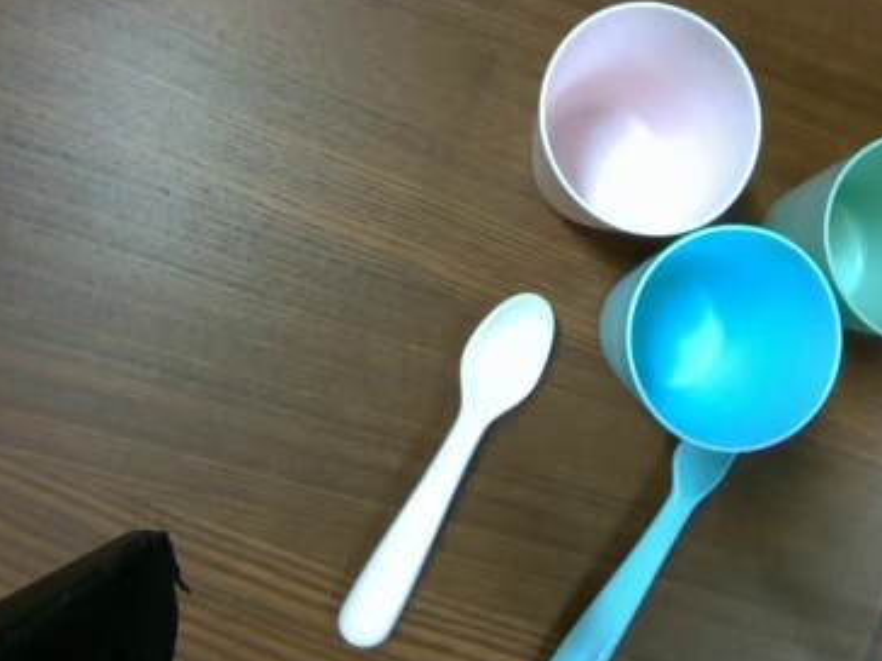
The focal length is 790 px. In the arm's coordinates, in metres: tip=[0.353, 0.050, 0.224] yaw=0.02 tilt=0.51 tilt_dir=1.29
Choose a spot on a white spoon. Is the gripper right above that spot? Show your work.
White spoon: pixel (505, 354)
Going straight down, the gripper lands at: (462, 391)
Offset right in the picture ≈ 0.017 m
Offset up in the picture ≈ 0.016 m
Picture right, in the arm's axes = (cos(yaw), sin(yaw)) = (cos(0.02), sin(0.02)) = (1.000, 0.020)
Picture up, in the arm's axes = (-sin(yaw), cos(yaw)) = (-0.020, 1.000)
Move = offset right · picture right + offset up · picture up = 0.017 · (1.000, 0.020) + 0.016 · (-0.020, 1.000) = (0.017, 0.016) m
New position = tip + move = (0.353, 0.050) + (0.017, 0.016) = (0.370, 0.066) m
Length of the move = √(0.017² + 0.016²) = 0.023 m
Lined up (within 0.02 m)? 0.023 ≥ 0.02, so no
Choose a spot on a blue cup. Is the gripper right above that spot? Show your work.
Blue cup: pixel (720, 323)
Going straight down, the gripper lands at: (462, 391)
Offset right in the picture ≈ 0.109 m
Offset up in the picture ≈ 0.029 m
Picture right, in the arm's axes = (cos(yaw), sin(yaw)) = (cos(0.02), sin(0.02)) = (1.000, 0.020)
Picture up, in the arm's axes = (-sin(yaw), cos(yaw)) = (-0.020, 1.000)
Move = offset right · picture right + offset up · picture up = 0.109 · (1.000, 0.020) + 0.029 · (-0.020, 1.000) = (0.108, 0.031) m
New position = tip + move = (0.353, 0.050) + (0.108, 0.031) = (0.461, 0.081) m
Length of the move = √(0.108² + 0.031²) = 0.112 m
Lined up (within 0.02 m)? 0.112 ≥ 0.02, so no
